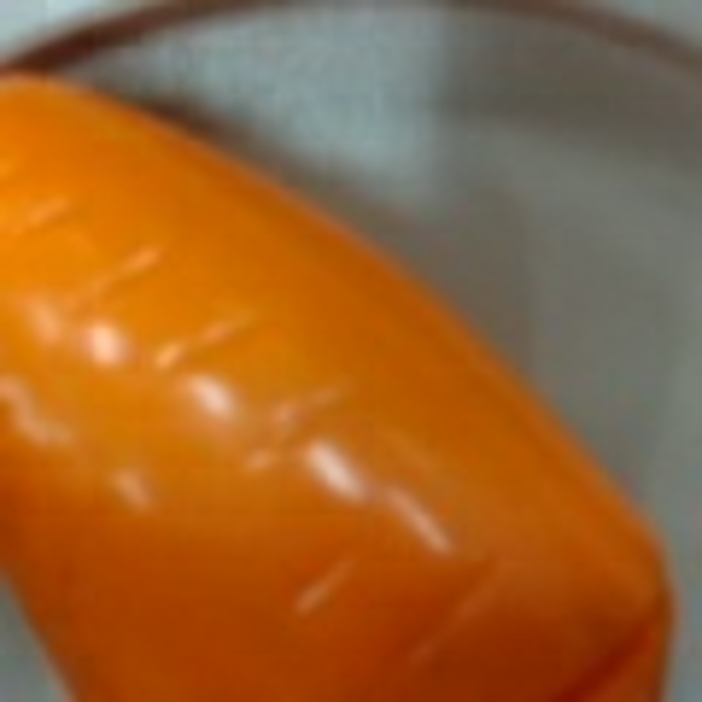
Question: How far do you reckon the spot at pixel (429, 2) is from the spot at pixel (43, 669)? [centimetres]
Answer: My estimate is 6.6 cm.

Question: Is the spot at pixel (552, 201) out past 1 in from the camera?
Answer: yes

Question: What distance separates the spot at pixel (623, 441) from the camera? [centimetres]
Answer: Roughly 7.4 cm from the viewpoint.

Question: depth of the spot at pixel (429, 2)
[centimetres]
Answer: Roughly 6.3 cm.

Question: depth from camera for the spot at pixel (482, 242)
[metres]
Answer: 0.069 m or so.

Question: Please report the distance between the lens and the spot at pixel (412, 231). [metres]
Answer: That's 0.068 m.

